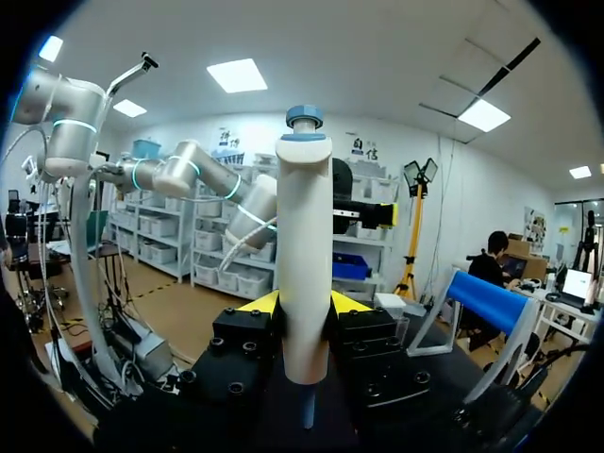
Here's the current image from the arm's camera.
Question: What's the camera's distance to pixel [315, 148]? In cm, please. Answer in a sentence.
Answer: Pixel [315, 148] sits about 7.5 cm away.

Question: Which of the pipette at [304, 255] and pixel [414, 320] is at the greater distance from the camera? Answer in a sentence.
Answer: Pixel [414, 320] is the farther one.

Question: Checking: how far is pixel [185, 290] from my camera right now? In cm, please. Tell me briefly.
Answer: Depth: 204.5 cm.

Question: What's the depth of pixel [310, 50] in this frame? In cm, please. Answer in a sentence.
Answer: Its depth is about 135.9 cm.

